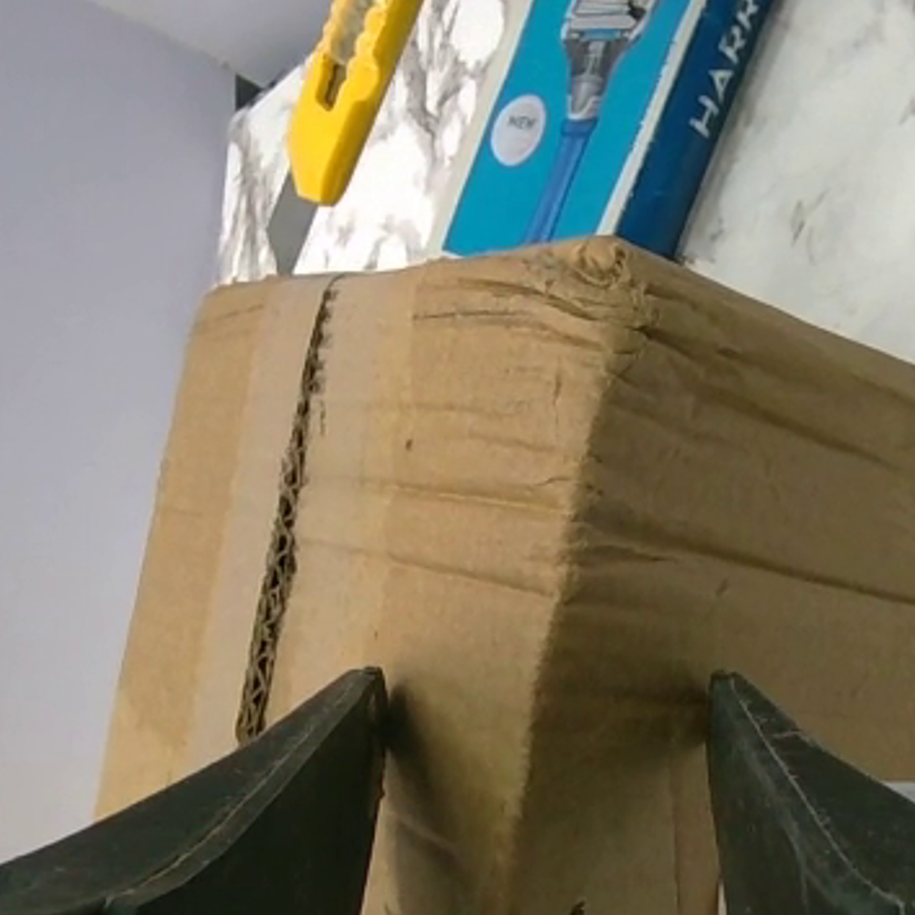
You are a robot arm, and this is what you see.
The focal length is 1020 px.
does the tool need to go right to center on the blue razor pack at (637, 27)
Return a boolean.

true

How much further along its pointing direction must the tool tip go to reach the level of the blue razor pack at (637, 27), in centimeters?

30.3 cm

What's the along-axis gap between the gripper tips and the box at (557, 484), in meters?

0.007 m

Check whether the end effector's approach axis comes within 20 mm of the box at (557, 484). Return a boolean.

false

